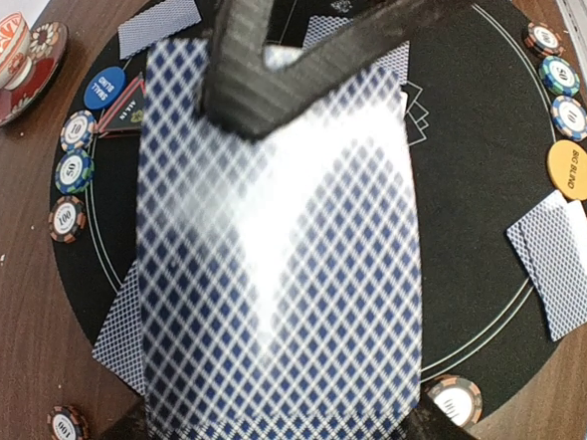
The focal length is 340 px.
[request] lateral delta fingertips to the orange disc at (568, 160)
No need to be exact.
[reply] 0.21 m to the right
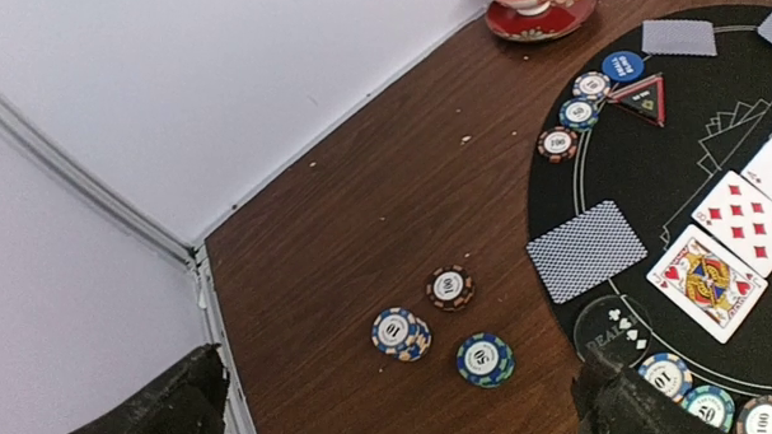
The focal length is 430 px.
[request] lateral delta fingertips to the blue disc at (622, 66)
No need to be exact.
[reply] 0.25 m to the right
